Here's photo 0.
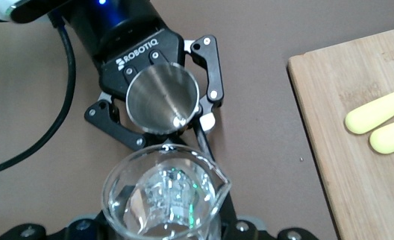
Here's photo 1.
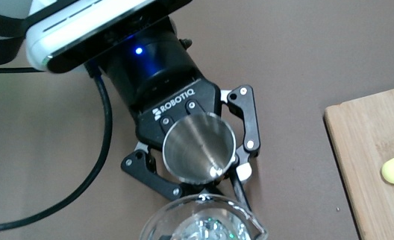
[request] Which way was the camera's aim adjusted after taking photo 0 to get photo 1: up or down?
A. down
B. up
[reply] B
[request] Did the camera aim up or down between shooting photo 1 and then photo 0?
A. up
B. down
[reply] B
